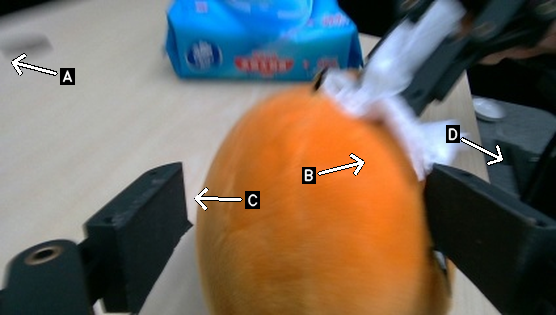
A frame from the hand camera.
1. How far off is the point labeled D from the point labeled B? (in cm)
146.1 cm
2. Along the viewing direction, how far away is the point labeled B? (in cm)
9.3 cm
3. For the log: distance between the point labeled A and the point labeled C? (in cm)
29.3 cm
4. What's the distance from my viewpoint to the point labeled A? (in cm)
31.5 cm
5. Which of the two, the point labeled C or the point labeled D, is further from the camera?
the point labeled D
